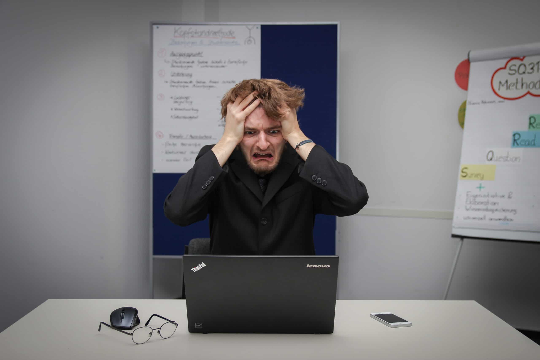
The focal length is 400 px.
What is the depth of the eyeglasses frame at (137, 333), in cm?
123.3
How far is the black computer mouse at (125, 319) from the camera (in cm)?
123.8
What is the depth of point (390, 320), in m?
1.294
